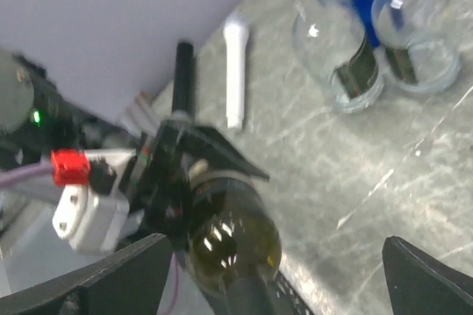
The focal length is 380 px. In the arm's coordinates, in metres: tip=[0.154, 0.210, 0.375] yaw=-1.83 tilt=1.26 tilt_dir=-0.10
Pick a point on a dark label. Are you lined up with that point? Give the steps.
Dark label: pixel (357, 73)
Spot straight below the gripper: (422, 304)
Gap right in the picture ≈ -0.036 m
Gap up in the picture ≈ 0.292 m
Picture right, in the arm's axes = (cos(yaw), sin(yaw)) = (cos(-1.83), sin(-1.83)) = (-0.256, -0.967)
Picture up, in the arm's axes = (-sin(yaw), cos(yaw)) = (0.967, -0.256)
Move = gap right * picture right + gap up * picture up = -0.036 * (-0.256, -0.967) + 0.292 * (0.967, -0.256) = (0.292, -0.040) m
Goal = tip + move = (0.154, 0.210) + (0.292, -0.040) = (0.446, 0.170) m
Distance to move = sqrt(0.292^2 + (-0.040)^2) = 0.295 m
Lined up (within 0.02 m)? 0.295 >= 0.02, so no
